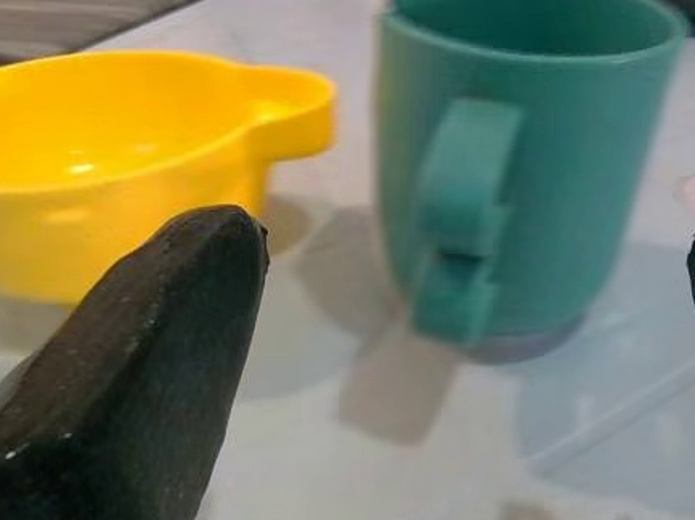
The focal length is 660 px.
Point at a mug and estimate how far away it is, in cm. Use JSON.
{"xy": [522, 148], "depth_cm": 14.3}
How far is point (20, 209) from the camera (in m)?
0.154
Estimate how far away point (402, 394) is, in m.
0.179
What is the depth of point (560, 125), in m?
0.140
